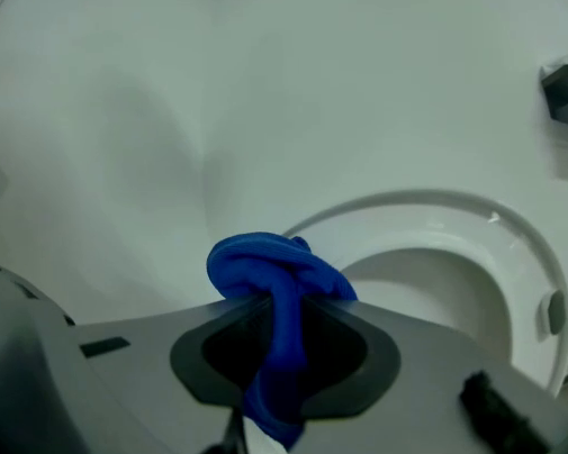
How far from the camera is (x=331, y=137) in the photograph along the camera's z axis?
342mm

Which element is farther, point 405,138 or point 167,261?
point 167,261

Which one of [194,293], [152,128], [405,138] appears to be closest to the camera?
[405,138]

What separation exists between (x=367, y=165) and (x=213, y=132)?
50.4cm

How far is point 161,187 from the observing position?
1.424ft

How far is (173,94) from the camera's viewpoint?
1.271 ft

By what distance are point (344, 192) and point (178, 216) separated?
1.637 feet

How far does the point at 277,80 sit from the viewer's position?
0.368 meters

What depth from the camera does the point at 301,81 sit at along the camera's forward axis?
0.339 m

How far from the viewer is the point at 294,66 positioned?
0.337 meters

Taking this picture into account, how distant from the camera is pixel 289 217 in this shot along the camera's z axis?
16.98 inches

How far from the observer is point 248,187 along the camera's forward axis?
1.570 feet

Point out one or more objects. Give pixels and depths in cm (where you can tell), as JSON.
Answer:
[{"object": "seat ring", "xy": [466, 208]}, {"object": "cloth", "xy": [278, 283], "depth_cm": 10.5}]

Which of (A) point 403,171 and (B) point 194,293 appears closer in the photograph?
(A) point 403,171

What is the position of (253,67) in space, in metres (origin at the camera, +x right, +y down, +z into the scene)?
(-0.097, -0.489, 0.391)

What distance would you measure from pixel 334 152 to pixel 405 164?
15.2cm

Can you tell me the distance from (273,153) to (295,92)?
17.1 centimetres

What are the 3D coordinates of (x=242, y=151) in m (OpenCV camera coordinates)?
(-0.125, -0.224, 0.466)
